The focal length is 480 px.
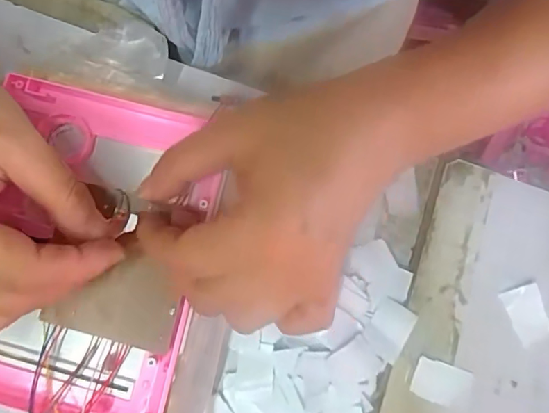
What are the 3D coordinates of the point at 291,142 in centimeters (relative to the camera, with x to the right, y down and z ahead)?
(0.6, -2.8, 19.9)

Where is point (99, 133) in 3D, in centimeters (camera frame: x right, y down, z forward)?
(-10.2, -4.3, 26.3)

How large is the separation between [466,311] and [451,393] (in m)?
0.043

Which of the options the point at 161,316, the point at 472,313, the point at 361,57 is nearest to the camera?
the point at 161,316

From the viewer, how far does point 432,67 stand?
220mm

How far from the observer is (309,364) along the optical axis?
11.12 inches

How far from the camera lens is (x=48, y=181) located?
0.636ft

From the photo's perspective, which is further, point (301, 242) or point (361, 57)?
point (361, 57)

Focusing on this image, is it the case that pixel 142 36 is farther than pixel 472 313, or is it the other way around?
pixel 472 313

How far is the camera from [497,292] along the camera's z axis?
300mm

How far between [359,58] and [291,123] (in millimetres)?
231

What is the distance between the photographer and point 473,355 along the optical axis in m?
0.295

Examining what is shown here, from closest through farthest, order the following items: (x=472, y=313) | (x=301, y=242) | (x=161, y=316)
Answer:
(x=301, y=242) < (x=161, y=316) < (x=472, y=313)

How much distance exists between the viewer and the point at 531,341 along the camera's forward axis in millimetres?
302

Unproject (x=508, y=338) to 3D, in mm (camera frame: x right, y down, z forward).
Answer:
(123, 67, 300)

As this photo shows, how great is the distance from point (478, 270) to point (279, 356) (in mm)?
122

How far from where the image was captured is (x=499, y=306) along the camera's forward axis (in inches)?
11.80

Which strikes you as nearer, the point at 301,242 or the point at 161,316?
the point at 301,242

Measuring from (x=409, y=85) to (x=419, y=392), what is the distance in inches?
6.51

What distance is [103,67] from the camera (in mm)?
257

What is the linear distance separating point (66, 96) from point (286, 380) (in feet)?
0.660

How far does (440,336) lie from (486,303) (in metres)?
0.032

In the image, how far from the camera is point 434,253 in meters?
0.298
